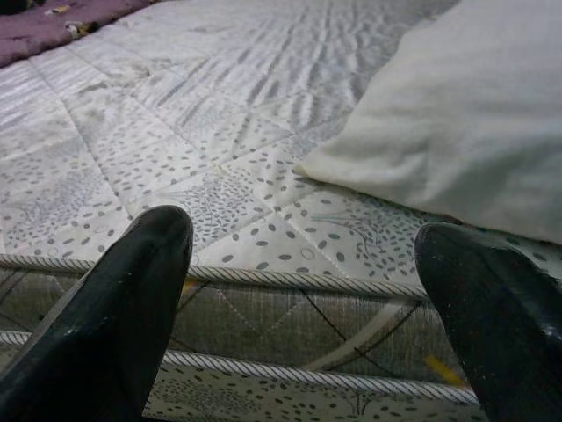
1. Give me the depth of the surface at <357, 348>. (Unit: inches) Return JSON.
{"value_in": 9}
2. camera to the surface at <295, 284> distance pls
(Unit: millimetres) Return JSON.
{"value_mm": 244}
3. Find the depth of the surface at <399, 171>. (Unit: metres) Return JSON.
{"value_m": 0.29}
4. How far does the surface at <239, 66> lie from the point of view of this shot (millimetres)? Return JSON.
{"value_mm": 635}
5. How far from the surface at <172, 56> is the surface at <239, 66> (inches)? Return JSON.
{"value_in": 7}
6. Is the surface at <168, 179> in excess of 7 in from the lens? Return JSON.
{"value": true}
